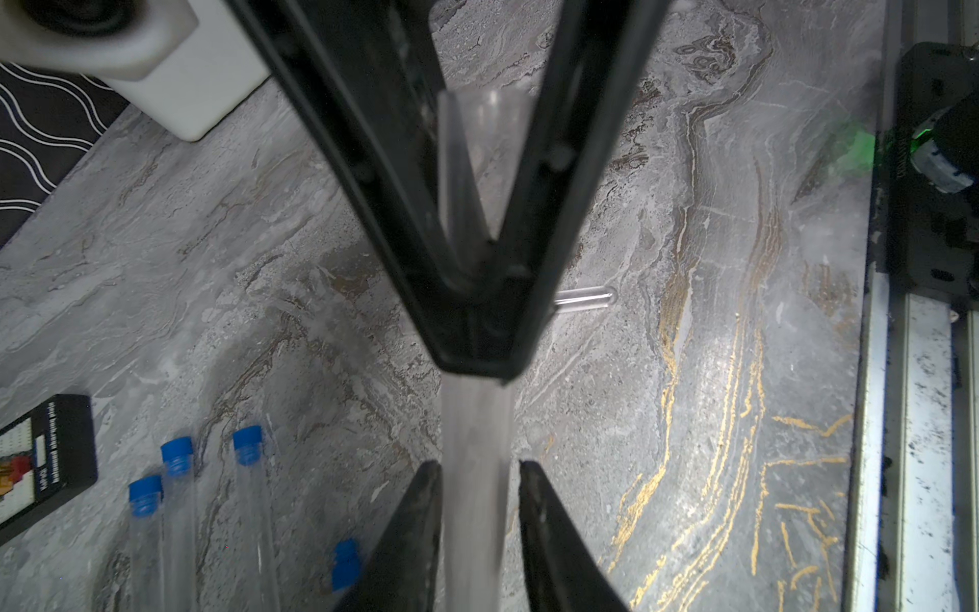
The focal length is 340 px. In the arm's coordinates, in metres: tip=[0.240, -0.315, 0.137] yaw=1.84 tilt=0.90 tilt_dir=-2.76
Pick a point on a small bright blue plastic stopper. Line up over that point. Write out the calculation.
Small bright blue plastic stopper: pixel (175, 456)
Where the gripper would land: (483, 482)
Error right in the image ≈ -0.226 m
Error up in the image ≈ 0.005 m
Image right, in the arm's axes = (cos(yaw), sin(yaw)) = (cos(1.84), sin(1.84)) = (-0.266, 0.964)
Image up, in the arm's axes = (-sin(yaw), cos(yaw)) = (-0.964, -0.266)
Move = error right * image right + error up * image up = -0.226 * (-0.266, 0.964) + 0.005 * (-0.964, -0.266) = (0.055, -0.219) m
Target = tip + move = (0.240, -0.315) + (0.055, -0.219) = (0.295, -0.534) m
Distance to move = sqrt(0.055^2 + (-0.219)^2) = 0.226 m
Lined up before the move (within 0.02 m)? 0.226 >= 0.02, so no
